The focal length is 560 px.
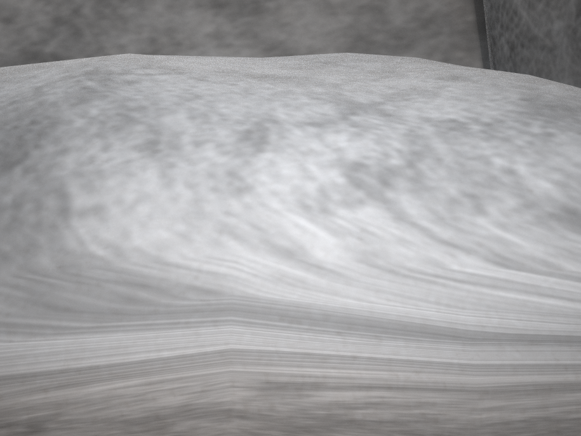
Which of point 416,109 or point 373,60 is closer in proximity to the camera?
point 416,109

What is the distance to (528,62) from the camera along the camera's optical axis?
0.36 m

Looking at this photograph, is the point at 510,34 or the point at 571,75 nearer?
the point at 571,75

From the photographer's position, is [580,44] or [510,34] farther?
[510,34]

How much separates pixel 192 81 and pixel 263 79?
1.2 inches

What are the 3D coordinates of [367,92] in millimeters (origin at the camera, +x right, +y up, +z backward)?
(31, 50, -219)

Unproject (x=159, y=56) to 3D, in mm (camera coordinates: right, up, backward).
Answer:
(-67, 82, -281)

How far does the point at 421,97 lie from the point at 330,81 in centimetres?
4

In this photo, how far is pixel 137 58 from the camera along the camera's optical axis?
252 millimetres

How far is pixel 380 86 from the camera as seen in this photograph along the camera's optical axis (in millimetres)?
231

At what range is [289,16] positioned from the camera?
1.39 feet

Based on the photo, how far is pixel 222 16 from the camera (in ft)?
1.40

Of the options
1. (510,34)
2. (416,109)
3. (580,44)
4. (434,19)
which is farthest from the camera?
(434,19)

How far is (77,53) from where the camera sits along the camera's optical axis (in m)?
0.43

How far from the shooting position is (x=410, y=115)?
0.20 meters

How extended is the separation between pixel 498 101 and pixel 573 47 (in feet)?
0.57

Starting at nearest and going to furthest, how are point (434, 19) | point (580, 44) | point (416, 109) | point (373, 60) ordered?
point (416, 109) < point (373, 60) < point (580, 44) < point (434, 19)

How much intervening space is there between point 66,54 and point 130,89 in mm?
274

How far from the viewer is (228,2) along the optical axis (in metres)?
0.43

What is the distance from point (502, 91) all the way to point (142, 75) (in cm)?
14

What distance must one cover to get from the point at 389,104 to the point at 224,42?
26 centimetres

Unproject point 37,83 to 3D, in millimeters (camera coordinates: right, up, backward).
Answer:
(-97, 52, -212)

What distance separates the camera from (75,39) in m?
0.43
